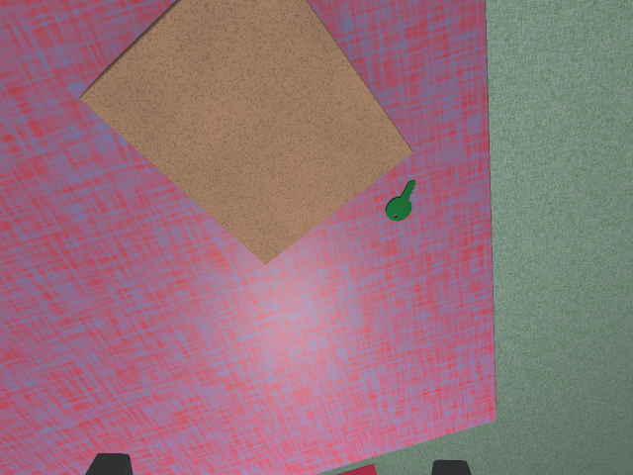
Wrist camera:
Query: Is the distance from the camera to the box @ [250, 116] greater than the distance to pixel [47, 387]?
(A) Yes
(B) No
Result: (B) No
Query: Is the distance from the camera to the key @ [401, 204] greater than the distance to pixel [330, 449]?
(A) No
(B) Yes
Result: (A) No
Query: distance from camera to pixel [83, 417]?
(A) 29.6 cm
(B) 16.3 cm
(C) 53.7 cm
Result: (C) 53.7 cm
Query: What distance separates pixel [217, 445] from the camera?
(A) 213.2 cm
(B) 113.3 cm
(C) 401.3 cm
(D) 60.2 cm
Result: (D) 60.2 cm
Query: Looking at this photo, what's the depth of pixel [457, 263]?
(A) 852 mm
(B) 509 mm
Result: (B) 509 mm
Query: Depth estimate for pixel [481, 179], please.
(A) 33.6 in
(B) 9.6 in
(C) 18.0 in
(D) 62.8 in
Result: (C) 18.0 in
